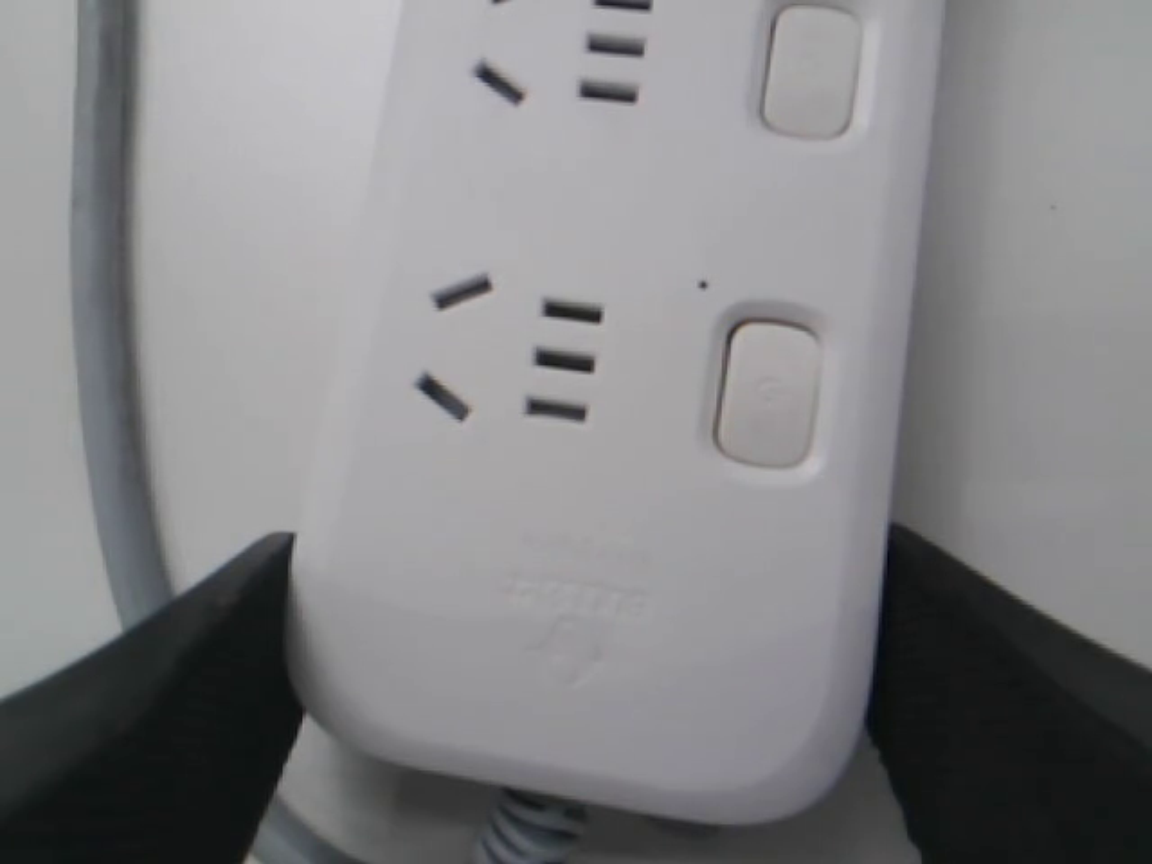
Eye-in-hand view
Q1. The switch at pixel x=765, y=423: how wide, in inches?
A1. 0.4 in

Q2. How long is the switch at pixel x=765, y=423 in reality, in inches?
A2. 0.7 in

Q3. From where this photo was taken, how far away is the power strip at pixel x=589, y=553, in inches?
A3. 4.0 in

